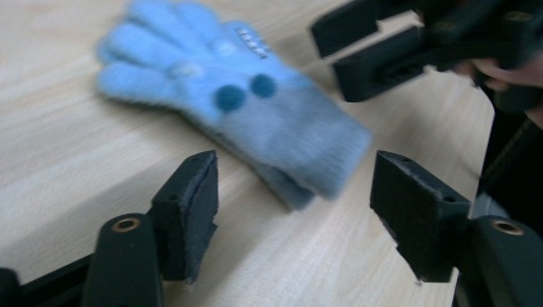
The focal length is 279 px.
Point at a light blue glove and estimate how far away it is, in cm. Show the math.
Position in the image: (256, 120)
Edge pixels: (118, 25), (354, 167)
Size in pixels = √((354 − 118)² + (167 − 25)²) = 275 px
Actual size ≈ 12.9 cm
Depth = focal length × actual size ÷ size in pixels = 279 × 12.9 ÷ 275 = 13.1 cm
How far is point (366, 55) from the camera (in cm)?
12.2
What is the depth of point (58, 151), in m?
0.103
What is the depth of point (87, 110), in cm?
11.5
